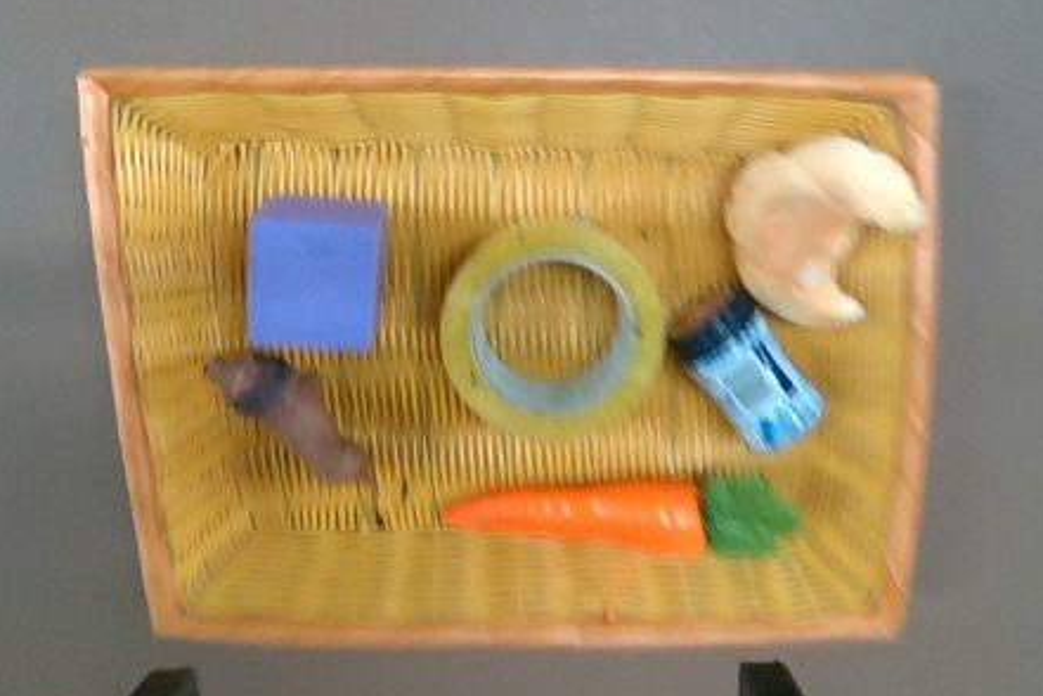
Prompt: Does the small blue-white can fit in 6.7 cm of space side to side? Write 1 for yes and 0 for no.
Response: 1

Prompt: Give an estimate of the overall length of the small blue-white can. In centimeters, please.
Response: 8.4

Prompt: What's the z-distance of the tape from the camera (centimeters)?
Response: 48.0

Prompt: For my lab report, what is the width of the tape (centimeters)?
Response: 11.1

Prompt: How far does the small blue-white can @ 724,339 sit from the basket @ 256,552 (centimeters)?
Response: 28.2

Prompt: What depth would a depth sensor at the camera report for the basket (centimeters)?
Response: 51.0

